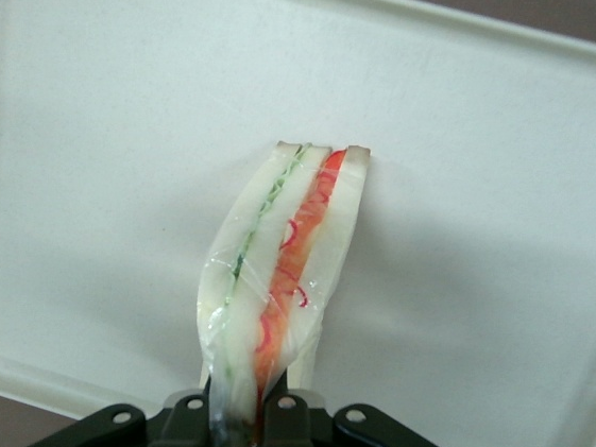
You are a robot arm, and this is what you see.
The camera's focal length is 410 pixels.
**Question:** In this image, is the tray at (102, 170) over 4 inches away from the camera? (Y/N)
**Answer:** Y.

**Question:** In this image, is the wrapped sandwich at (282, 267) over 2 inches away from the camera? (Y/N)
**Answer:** Y.

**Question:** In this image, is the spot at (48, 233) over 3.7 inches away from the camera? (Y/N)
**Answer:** Y.

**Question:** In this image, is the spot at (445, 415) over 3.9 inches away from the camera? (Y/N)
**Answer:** Y.

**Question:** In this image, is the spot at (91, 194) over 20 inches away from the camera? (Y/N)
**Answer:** N.

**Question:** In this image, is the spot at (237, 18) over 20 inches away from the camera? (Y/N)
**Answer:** N.

